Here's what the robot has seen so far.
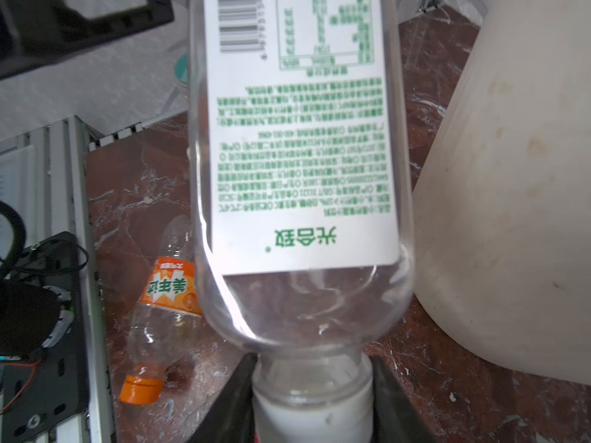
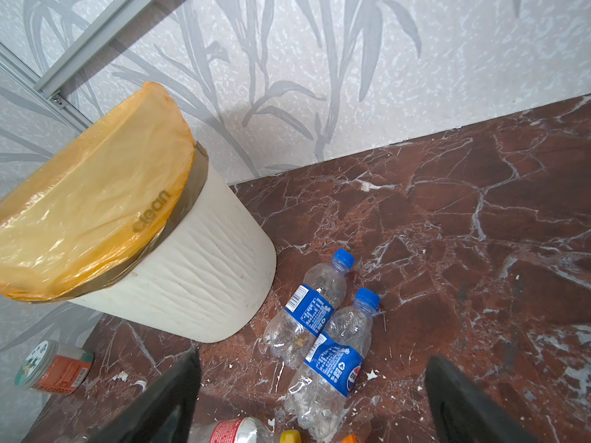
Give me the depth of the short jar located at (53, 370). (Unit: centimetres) roughly 50.8 cm
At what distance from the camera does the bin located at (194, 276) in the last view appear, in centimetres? roughly 32.3 cm
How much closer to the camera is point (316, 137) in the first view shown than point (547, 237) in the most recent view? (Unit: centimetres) 19.9 cm
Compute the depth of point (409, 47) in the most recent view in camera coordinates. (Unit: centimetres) roughly 39.3 cm
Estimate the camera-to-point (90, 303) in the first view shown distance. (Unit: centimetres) roughly 29.7 cm
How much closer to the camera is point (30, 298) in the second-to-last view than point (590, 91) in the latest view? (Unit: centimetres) 10.6 cm
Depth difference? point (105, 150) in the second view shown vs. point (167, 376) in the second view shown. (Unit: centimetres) roughly 15.2 cm
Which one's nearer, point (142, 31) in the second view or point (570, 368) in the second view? point (570, 368) in the second view
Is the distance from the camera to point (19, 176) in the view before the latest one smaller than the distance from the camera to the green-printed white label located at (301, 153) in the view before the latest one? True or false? false
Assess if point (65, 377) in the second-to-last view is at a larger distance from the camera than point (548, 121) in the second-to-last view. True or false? true
